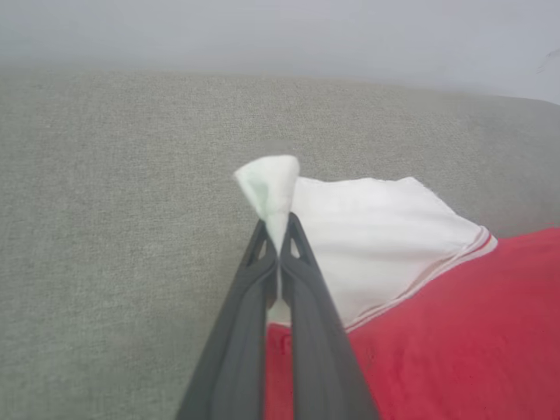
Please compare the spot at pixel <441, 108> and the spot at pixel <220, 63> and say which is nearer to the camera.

The spot at pixel <441, 108>.

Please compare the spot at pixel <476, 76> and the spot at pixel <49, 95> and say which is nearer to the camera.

The spot at pixel <49, 95>.

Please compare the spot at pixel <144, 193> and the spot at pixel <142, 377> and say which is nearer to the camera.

The spot at pixel <142, 377>.

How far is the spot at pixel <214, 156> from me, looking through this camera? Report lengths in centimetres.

26.0 centimetres.

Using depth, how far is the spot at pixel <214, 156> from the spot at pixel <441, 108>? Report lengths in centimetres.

32.9 centimetres.

